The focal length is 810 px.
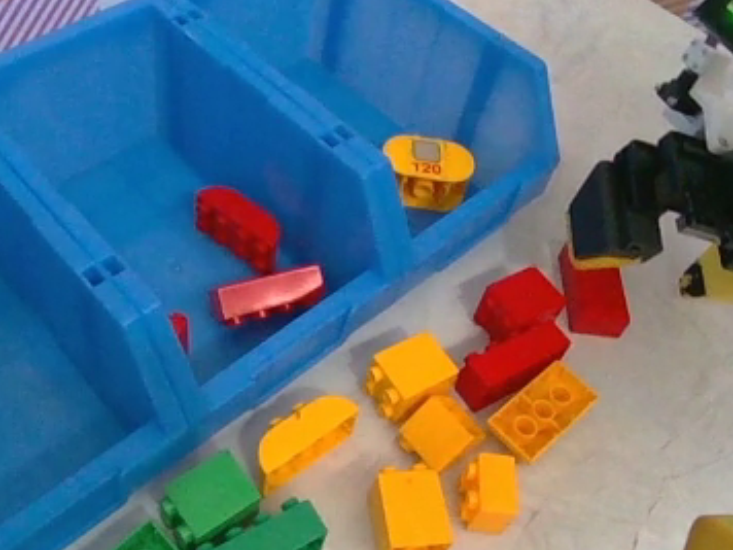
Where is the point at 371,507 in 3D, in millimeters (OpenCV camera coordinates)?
(2, 123, 433)

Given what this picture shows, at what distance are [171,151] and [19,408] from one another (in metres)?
0.218

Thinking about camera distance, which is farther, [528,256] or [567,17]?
[567,17]

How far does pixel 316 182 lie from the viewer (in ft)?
1.522

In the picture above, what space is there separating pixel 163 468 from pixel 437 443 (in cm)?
14.7

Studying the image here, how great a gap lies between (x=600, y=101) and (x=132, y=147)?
14.98 inches

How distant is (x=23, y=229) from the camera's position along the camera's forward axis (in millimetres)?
397

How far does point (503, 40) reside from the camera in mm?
527

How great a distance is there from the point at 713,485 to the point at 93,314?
358 millimetres

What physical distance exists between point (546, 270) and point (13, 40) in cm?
41.3

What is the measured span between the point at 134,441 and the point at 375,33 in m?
0.353

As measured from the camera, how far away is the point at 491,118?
55.7 cm

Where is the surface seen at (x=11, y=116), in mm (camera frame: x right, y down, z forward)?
(-217, -97, 470)

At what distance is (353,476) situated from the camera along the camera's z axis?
0.449 m

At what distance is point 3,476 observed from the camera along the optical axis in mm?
410

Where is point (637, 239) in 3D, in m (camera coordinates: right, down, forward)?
(0.145, -0.019, 0.457)

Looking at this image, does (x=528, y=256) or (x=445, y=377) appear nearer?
(x=445, y=377)

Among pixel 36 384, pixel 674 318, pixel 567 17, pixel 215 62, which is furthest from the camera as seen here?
pixel 567 17

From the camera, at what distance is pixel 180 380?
38.1 centimetres

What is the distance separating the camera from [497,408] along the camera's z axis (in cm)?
49.1

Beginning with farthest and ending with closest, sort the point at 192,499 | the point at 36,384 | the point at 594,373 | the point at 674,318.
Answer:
the point at 674,318
the point at 594,373
the point at 36,384
the point at 192,499

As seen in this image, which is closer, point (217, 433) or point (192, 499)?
point (192, 499)

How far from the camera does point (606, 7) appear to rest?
776 millimetres
